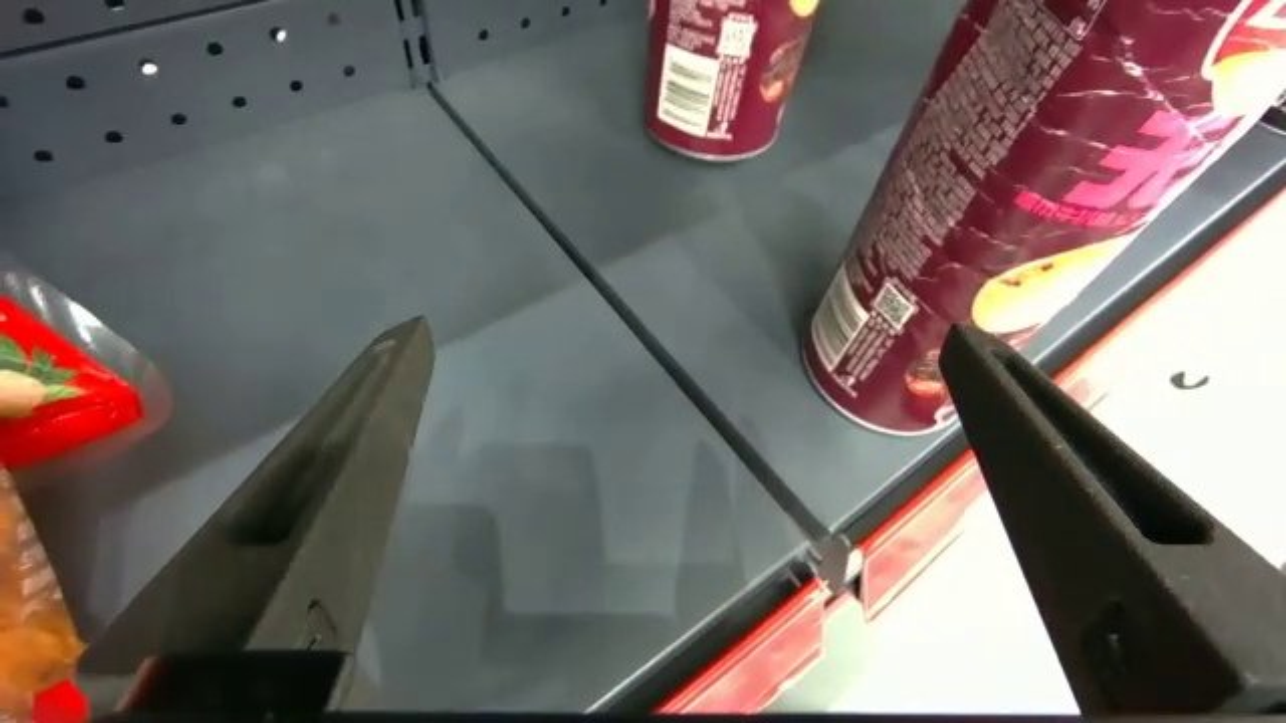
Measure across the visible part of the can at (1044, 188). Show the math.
Physical span ≈ 6.6 cm
Endpoints: (932, 73), (1113, 258)
Apparent span = √((1113 - 932)² + (258 - 73)²) = 259 px
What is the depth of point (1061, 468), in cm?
9.0
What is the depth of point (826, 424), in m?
0.246
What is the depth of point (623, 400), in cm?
23.8
